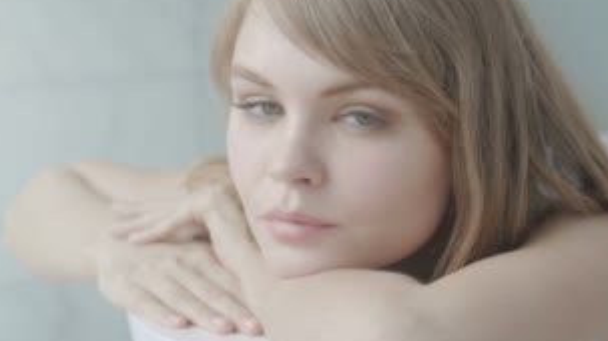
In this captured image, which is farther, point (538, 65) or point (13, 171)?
point (13, 171)

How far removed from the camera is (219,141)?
248cm

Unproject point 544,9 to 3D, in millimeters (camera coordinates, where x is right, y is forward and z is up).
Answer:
(472, 2706, 317)

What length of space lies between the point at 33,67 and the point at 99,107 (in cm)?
14

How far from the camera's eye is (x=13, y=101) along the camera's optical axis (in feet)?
7.40

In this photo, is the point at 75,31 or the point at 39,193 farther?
the point at 75,31

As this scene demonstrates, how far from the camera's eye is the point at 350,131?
96 cm

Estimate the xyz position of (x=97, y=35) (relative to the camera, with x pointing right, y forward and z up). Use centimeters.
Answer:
(-34, 232, 22)

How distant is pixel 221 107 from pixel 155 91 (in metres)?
0.13

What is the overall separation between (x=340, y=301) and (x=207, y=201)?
1.08ft

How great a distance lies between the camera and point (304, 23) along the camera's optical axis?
944mm

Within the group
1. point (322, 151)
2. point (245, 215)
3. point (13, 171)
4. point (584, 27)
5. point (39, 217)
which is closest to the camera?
point (322, 151)

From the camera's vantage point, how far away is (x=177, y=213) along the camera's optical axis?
1210 mm

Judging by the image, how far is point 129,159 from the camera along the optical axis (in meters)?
2.39

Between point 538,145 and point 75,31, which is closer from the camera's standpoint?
point 538,145

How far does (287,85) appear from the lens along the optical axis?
0.95m

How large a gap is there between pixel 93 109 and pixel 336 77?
145cm

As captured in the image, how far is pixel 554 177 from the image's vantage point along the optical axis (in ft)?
3.38

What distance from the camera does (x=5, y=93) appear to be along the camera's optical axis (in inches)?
88.5

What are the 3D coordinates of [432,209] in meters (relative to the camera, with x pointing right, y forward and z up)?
(0.09, 1.01, -0.03)

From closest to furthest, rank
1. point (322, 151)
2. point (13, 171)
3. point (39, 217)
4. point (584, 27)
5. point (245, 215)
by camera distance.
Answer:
point (322, 151)
point (245, 215)
point (39, 217)
point (13, 171)
point (584, 27)

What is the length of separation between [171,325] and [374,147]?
23 cm

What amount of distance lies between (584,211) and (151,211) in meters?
0.41
